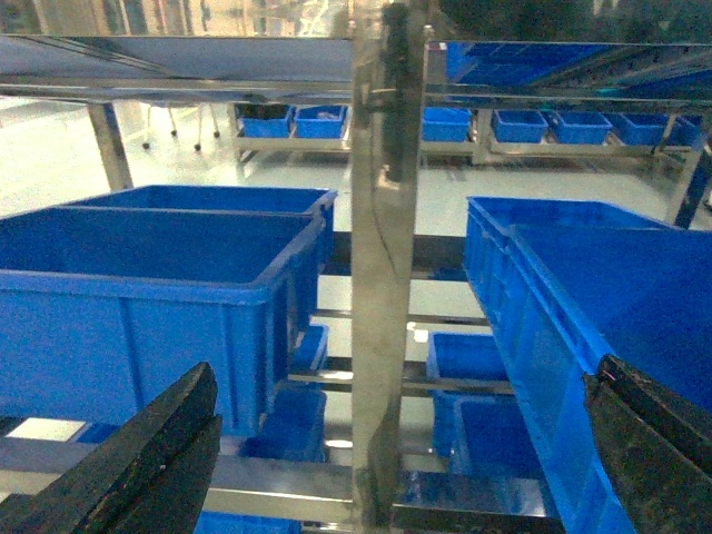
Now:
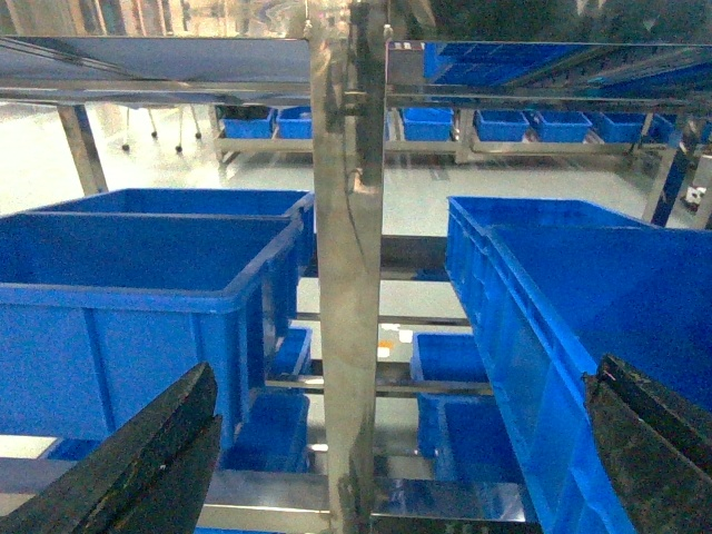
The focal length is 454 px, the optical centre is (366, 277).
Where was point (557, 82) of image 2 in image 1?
[584, 83]
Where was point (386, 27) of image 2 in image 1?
[427, 27]
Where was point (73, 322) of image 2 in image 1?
[108, 310]
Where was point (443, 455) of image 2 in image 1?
[459, 454]
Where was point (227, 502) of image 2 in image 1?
[251, 488]
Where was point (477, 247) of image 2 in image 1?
[498, 247]
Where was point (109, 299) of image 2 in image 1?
[144, 289]
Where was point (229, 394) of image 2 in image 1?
[255, 384]
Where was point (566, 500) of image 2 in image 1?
[588, 494]
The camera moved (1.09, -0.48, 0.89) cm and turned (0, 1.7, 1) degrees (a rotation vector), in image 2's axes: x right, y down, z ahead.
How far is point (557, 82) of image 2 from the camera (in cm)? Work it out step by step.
In image 1: (584, 83)
Lens distortion: small
With the camera's turn undone = (584, 83) rotated by (0, -1.7, -1) degrees = (564, 82)
Shift in x = 564 - 557 = 7 px, too small to triangulate
Depth ≈ 52.3 cm
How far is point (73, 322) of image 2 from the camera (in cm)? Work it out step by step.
In image 1: (108, 310)
Lens distortion: small
With the camera's turn undone = (108, 310) rotated by (0, -1.7, -1) degrees = (91, 315)
Shift in x = 91 - 73 = 18 px
Pixels from centre = 91 - 366 = -275 px
Depth = (focal length * move right - pixels from centre * move ahead) / shift = (454 * 1.09 - (-275) * 0.89) / 18 = (494.86 - (-244.75)) / 18 = 739.61 / 18 = 41.1 cm
